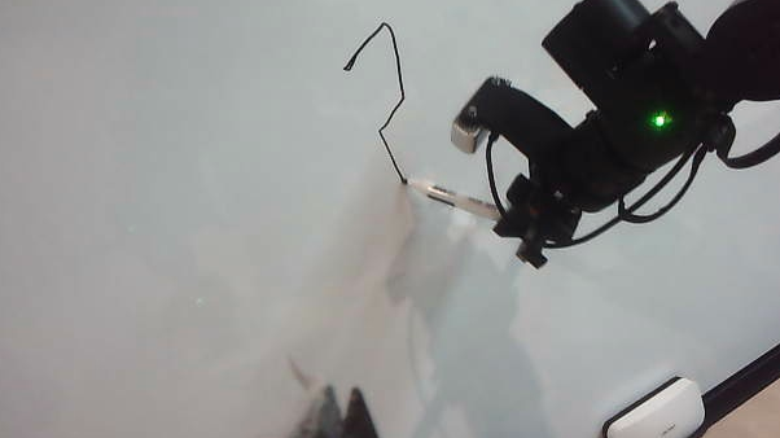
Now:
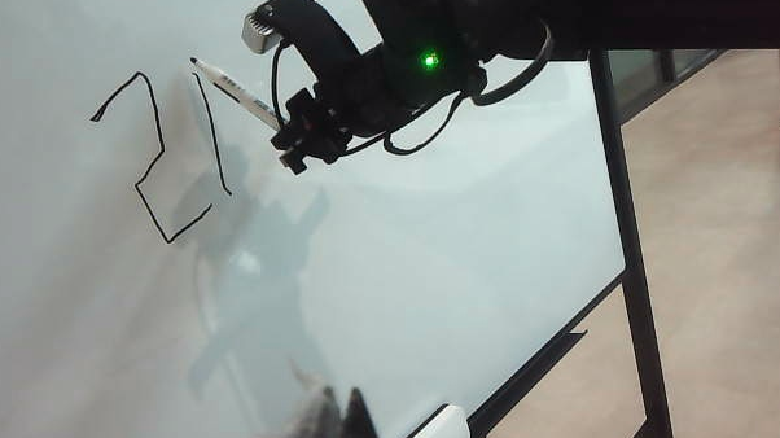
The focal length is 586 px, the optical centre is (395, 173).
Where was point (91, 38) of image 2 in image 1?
out of view
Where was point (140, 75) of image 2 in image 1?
[383, 25]
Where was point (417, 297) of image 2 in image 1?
[651, 260]
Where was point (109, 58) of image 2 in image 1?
[357, 10]
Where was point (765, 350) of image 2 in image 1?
out of view
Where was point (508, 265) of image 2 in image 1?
[764, 233]
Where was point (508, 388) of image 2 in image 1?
[754, 370]
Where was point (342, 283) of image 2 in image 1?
hidden
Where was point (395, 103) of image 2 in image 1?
moved
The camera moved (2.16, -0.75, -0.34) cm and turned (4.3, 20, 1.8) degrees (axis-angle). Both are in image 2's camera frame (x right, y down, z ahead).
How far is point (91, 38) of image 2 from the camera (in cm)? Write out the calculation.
Same point in image 1: out of view, so can't triangulate
Depth ≈ 48.1 cm
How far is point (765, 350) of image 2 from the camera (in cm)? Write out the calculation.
Same point in image 1: out of view, so can't triangulate
Depth ≈ 171.6 cm
